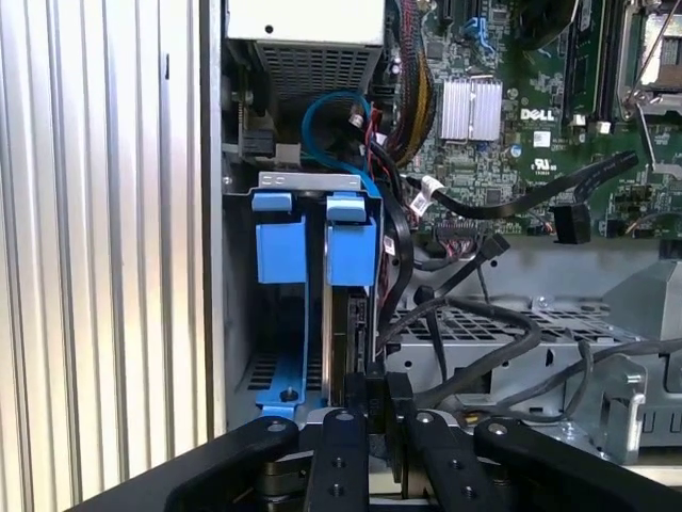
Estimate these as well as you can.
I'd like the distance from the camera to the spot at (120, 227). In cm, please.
About 32.9 cm

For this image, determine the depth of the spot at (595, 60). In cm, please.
About 28.5 cm

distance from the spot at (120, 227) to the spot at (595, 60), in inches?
About 14.5 in

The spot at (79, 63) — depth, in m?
About 0.313 m

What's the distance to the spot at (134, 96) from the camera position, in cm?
About 31.9 cm

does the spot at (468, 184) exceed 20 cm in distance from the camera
Yes

